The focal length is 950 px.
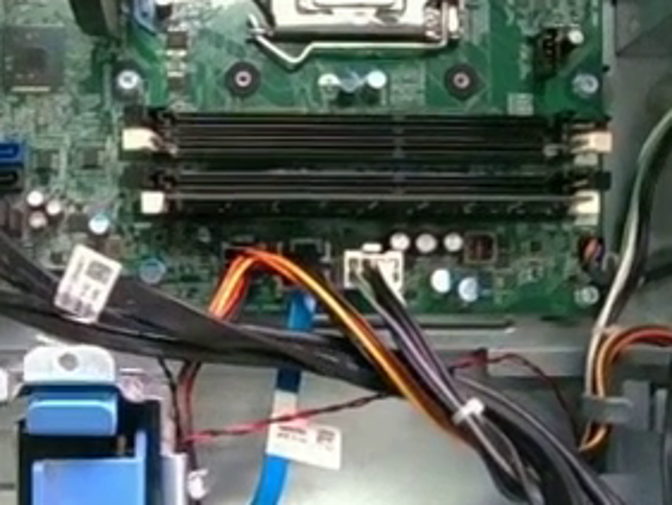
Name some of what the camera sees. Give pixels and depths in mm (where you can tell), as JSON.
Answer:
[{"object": "cables", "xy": [297, 443]}, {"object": "motherboard", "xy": [245, 1], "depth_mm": 331}]

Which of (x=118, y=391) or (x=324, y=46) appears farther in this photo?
(x=324, y=46)

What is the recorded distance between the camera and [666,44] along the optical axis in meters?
0.35

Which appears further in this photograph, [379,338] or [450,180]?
[450,180]

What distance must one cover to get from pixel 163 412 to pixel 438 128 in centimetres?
17.4

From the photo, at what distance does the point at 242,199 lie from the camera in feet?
0.96

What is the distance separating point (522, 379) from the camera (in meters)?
0.34

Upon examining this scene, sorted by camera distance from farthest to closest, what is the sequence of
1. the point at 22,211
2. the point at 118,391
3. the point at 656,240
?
the point at 656,240 > the point at 22,211 > the point at 118,391

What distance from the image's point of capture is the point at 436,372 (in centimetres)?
27.4

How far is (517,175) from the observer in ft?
1.10

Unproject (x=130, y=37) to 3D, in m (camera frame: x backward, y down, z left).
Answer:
(-0.323, -0.073, 0.070)

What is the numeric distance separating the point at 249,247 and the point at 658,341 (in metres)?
0.13

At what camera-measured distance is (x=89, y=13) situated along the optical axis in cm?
27.8

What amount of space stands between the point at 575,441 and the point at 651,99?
12.4 cm

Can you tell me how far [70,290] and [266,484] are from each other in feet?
0.26

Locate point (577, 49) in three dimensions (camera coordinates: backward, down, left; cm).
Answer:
(-34.9, -6.9, -8.1)

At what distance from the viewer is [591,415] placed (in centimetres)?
31.5

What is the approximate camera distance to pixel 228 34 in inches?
12.94
